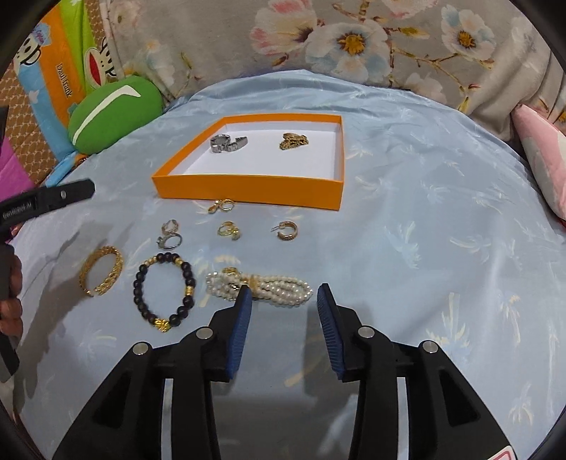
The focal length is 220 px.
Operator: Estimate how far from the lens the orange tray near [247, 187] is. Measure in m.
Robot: About 0.196 m.
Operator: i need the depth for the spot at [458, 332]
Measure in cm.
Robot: It's roughly 10.4 cm from the lens.
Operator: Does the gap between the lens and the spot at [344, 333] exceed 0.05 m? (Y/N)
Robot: Y
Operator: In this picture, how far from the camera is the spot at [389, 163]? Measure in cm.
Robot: Maybe 24.7 cm.
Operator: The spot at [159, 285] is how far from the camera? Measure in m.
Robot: The camera is 0.151 m from the spot at [159, 285].
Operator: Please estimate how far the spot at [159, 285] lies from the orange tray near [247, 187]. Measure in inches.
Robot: Just about 4.6 in.
